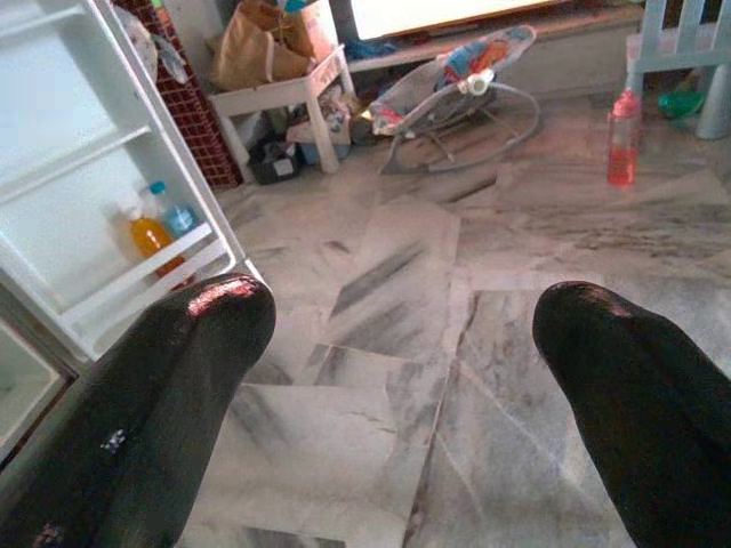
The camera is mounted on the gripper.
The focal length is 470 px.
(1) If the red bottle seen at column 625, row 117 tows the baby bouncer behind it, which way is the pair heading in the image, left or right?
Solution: right
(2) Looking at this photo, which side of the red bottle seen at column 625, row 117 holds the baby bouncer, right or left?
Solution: left
